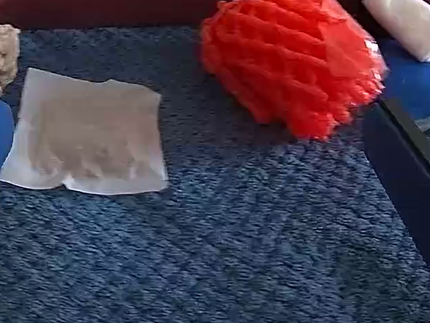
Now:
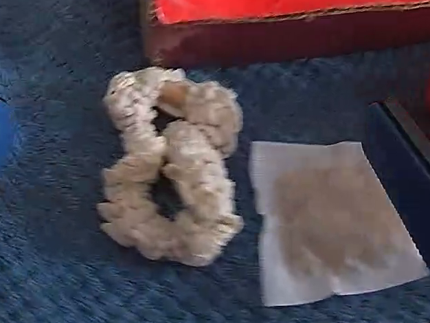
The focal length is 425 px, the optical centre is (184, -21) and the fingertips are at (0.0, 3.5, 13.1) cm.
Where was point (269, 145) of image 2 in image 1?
[41, 72]
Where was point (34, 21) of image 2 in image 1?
out of view
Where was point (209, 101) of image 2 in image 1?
out of view
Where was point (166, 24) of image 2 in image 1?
out of view
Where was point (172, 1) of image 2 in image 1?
out of view
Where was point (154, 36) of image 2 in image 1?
out of view
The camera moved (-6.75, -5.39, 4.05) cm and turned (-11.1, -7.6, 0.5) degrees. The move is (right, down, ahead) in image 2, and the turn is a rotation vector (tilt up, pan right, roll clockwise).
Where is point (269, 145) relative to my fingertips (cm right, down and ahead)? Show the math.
Match in image 1: (41, 72)
Lens distortion: too large to triangulate
Depth ≈ 14.7 cm
Right of the camera ≈ 3.2 cm
Down from the camera ≈ 6.2 cm
From the fingertips = (right, down, depth) − fingertips = (3.2, 6.2, 14.7) − (0.0, 3.5, 13.1) = (3.2, 2.7, 1.6) cm
Between the fingers? no
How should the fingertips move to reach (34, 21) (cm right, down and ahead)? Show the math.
Match in image 1: out of view, so can't triangulate
Depth ≈ 20.0 cm
Right of the camera ≈ -7.4 cm
Down from the camera ≈ 2.1 cm
From the fingertips = (right, down, depth) − fingertips = (-7.4, 2.1, 20.0) − (0.0, 3.5, 13.1) = (-7.4, -1.4, 6.9) cm
Between the fingers? no
